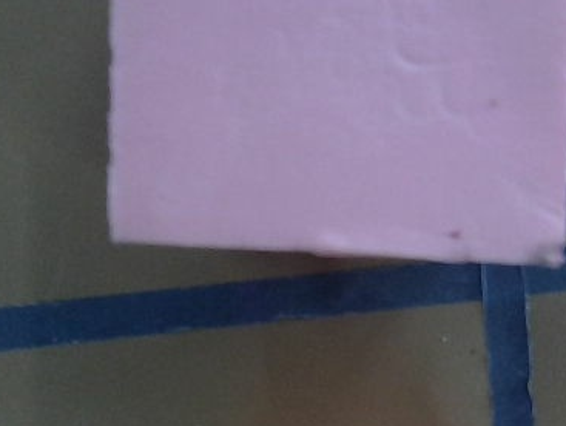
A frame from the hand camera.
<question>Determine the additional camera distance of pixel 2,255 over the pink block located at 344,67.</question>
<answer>60 mm</answer>
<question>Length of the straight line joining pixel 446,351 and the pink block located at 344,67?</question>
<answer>84 mm</answer>
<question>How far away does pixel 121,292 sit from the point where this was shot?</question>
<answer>156 mm</answer>
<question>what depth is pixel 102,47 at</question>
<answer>154 mm</answer>
